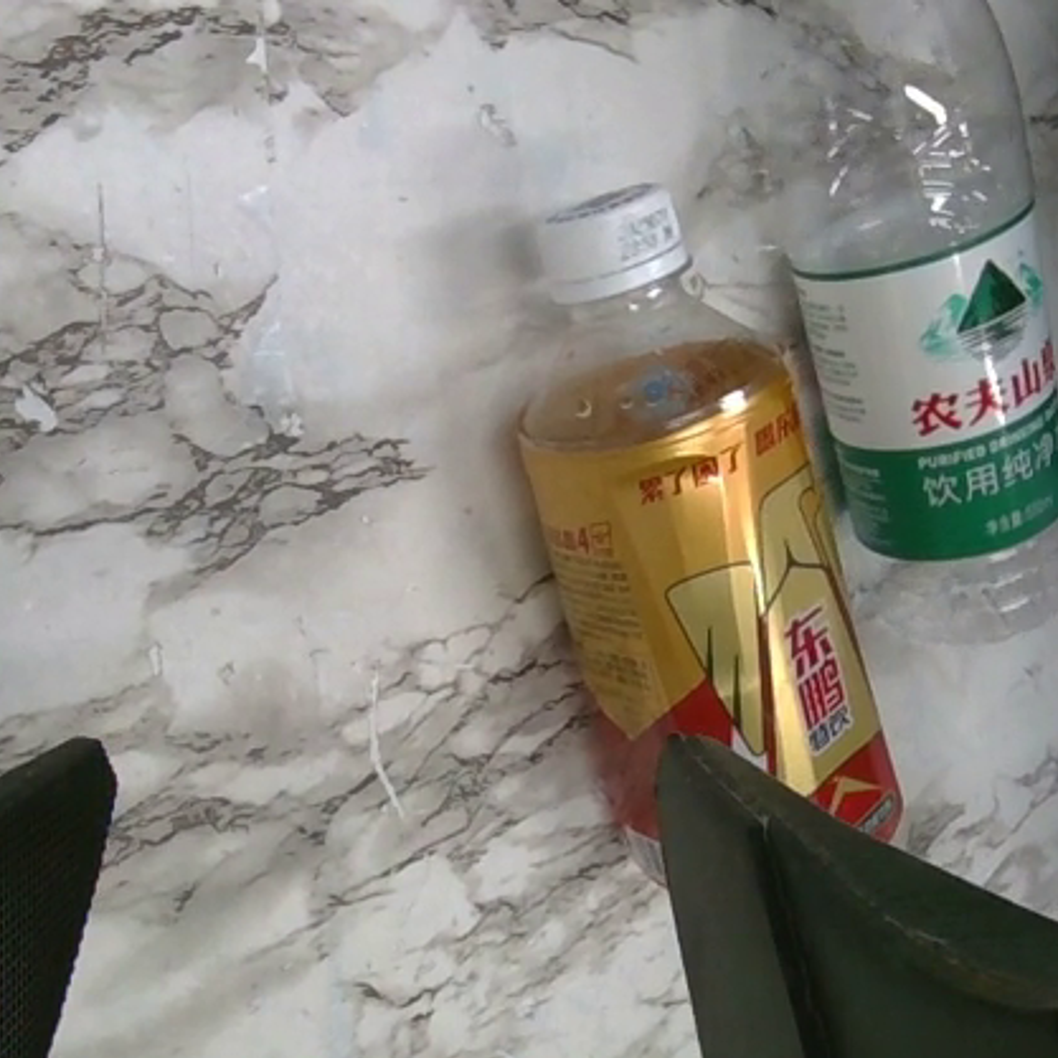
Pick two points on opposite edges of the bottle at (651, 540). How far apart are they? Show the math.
Physical size ≈ 6.2 cm
Endpoints: (555, 565), (820, 498)
Apparent size = √((820 - 555)² + (565 - 498)²) = 273 px
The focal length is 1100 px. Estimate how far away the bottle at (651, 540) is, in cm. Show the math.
Distance = focal length × physical size / apparent size = 1100 × 6.2 / 273 = 25.0 cm
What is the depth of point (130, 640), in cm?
23.3
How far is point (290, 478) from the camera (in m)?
0.247
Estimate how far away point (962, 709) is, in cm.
43.5
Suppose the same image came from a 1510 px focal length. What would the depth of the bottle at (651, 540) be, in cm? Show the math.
Distance = focal length × physical size / apparent size = 1510 × 6.2 / 273 = 34.3 cm
